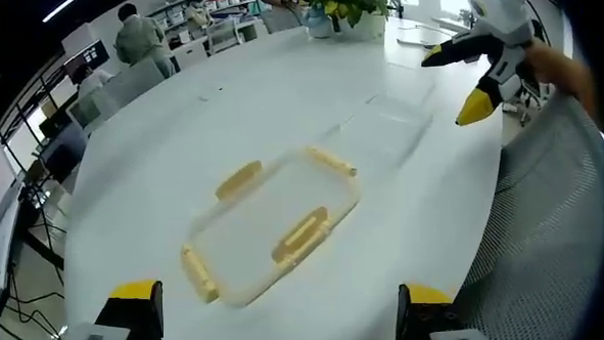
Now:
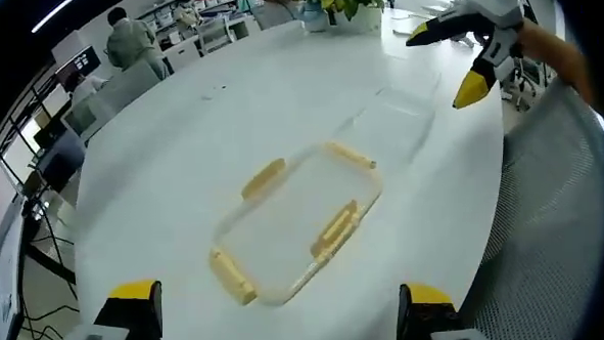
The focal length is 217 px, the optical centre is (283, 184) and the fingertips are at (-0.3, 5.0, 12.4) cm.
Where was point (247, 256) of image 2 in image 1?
[215, 255]
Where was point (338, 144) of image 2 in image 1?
[319, 150]
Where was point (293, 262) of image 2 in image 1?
[258, 264]
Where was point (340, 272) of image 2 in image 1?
[308, 279]
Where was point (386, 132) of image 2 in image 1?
[373, 139]
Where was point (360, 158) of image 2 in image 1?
[340, 164]
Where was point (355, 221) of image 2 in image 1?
[325, 229]
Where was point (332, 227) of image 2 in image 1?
[296, 234]
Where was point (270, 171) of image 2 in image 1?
[246, 173]
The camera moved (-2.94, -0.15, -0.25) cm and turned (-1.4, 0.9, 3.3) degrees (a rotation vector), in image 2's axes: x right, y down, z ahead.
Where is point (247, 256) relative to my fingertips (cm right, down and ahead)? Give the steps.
In image 1: (215, 255)
Lens distortion: small
With the camera's turn undone = (215, 255) rotated by (1.4, -0.9, -3.3) degrees = (216, 253)
Parallax in x = 216 - 247 = -31 px
Pixels from centre = 216 - 283 = -67 px
Depth = (focal length * move right - pixels from centre * move ahead) / parallax = (217 * (-2.94) - (-67) * (-0.25)) / (-31) = (-637.98 - 16.75) / (-31) = -654.73 / (-31) = 21.1 cm
Right of the camera: about -3.7 cm
Down from the camera: about 7.3 cm
From the fingertips = (right, down, depth) - fingertips = (-3.7, 7.3, 21.1) - (-0.3, 5.0, 12.4) = (-3.4, 2.3, 8.7) cm
Between the fingers? no
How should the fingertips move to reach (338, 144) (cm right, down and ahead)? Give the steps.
In image 1: (319, 150)
Lens distortion: small
With the camera's turn undone = (319, 150) rotated by (1.4, -0.9, -3.3) degrees = (313, 143)
Parallax in x = 313 - 338 = -25 px
Pixels from centre = 313 - 283 = 30 px
Depth = (focal length * move right - pixels from centre * move ahead) / parallax = (217 * (-2.94) - 30 * (-0.25)) / (-25) = (-637.98 - (-7.5)) / (-25) = -630.48 / (-25) = 25.2 cm
Right of the camera: about 6.7 cm
Down from the camera: about -4.8 cm
From the fingertips = (right, down, depth) - fingertips = (6.7, -4.8, 25.2) - (-0.3, 5.0, 12.4) = (7.0, -9.8, 12.8) cm
Between the fingers? no
